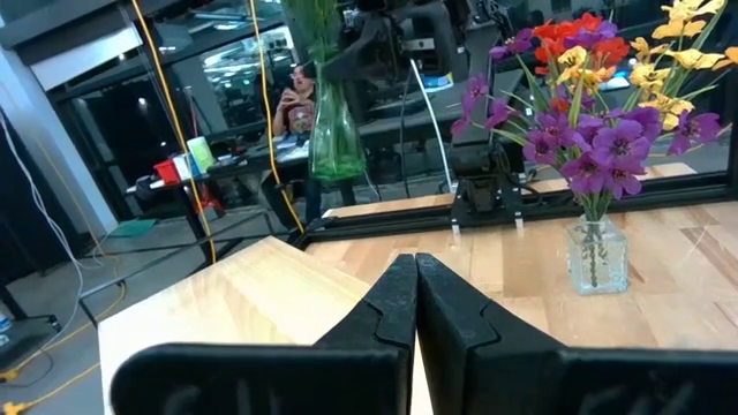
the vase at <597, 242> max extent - 9 centimetres
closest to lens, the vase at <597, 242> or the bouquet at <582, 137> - the bouquet
